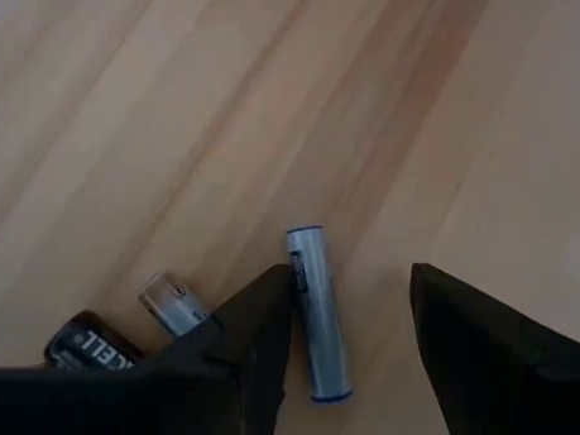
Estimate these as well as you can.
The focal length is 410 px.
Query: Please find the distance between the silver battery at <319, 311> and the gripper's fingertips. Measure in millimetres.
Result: 13
